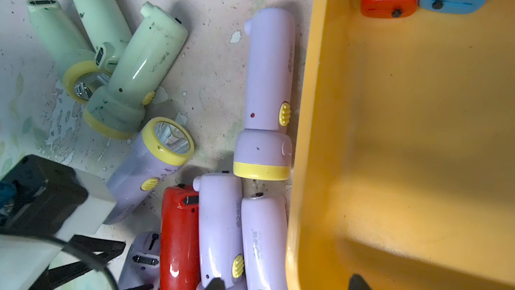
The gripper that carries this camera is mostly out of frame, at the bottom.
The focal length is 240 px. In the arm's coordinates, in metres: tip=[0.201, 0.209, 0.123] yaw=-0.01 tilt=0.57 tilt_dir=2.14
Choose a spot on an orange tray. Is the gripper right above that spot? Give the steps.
Orange tray: pixel (453, 149)
Going straight down, the gripper lands at: (307, 245)
Offset right in the picture ~ 0.089 m
Offset up in the picture ~ 0.052 m
Picture right, in the arm's axes = (cos(yaw), sin(yaw)) = (cos(-0.01), sin(-0.01)) = (1.000, -0.010)
Picture up, in the arm's axes = (-sin(yaw), cos(yaw)) = (0.010, 1.000)
Move = offset right * picture right + offset up * picture up = 0.089 * (1.000, -0.010) + 0.052 * (0.010, 1.000) = (0.090, 0.051) m
Target = tip + move = (0.201, 0.209) + (0.090, 0.051) = (0.291, 0.260) m
Distance to move = sqrt(0.090**2 + 0.051**2) = 0.103 m
Lined up (within 0.02 m)? 0.103 >= 0.02, so no
